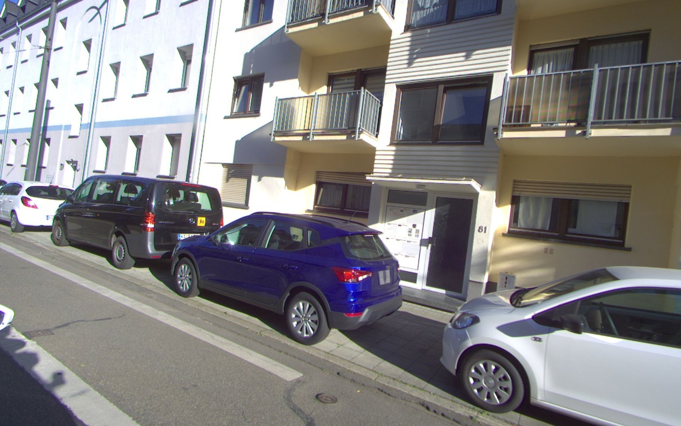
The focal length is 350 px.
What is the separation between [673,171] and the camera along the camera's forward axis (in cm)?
604

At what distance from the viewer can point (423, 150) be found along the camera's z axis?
25.5 feet

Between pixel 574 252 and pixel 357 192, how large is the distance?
5.31 m

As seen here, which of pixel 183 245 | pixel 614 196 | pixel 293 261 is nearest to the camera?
pixel 293 261

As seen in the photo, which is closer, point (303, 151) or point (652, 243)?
point (652, 243)

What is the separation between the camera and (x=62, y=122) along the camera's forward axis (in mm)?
17675

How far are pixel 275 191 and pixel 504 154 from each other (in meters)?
5.99

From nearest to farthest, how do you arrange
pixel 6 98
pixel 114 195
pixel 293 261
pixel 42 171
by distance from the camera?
pixel 293 261
pixel 114 195
pixel 42 171
pixel 6 98

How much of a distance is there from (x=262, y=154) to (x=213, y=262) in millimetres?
5644

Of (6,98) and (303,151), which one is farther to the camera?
(6,98)

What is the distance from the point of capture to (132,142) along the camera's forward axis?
14.3 m

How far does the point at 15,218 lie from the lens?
33.0 ft

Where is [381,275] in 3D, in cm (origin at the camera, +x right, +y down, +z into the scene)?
(50, 66, 453)

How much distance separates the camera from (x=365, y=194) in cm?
980

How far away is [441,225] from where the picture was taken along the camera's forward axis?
7724 millimetres

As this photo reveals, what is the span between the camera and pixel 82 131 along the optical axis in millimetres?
16570

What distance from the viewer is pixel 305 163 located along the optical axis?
10.3 m

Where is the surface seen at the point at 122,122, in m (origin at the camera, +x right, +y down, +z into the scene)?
(-9.11, -3.98, 14.52)

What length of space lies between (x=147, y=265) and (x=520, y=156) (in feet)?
27.5

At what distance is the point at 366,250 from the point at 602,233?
16.3 feet

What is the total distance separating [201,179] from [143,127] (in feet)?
13.8

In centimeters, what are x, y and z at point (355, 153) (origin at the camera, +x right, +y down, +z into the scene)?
(35, -177, 938)

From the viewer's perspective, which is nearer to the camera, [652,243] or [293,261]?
[293,261]
